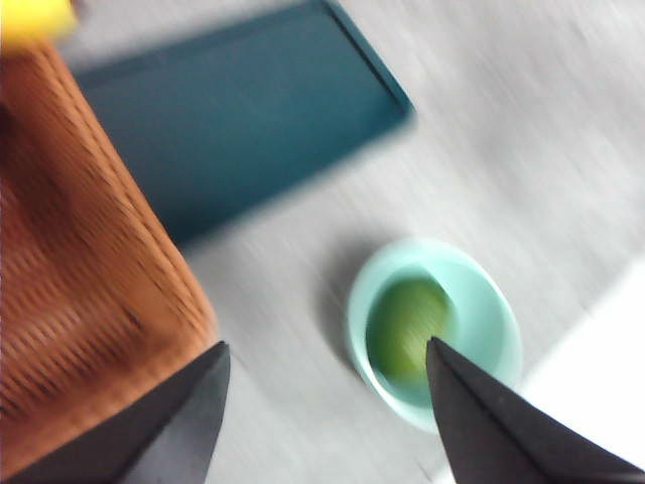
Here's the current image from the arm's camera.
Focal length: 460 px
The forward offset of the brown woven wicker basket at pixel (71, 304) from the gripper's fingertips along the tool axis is 14.4 cm.
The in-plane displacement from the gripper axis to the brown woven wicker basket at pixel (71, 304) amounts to 15.8 cm left and 6.2 cm down.
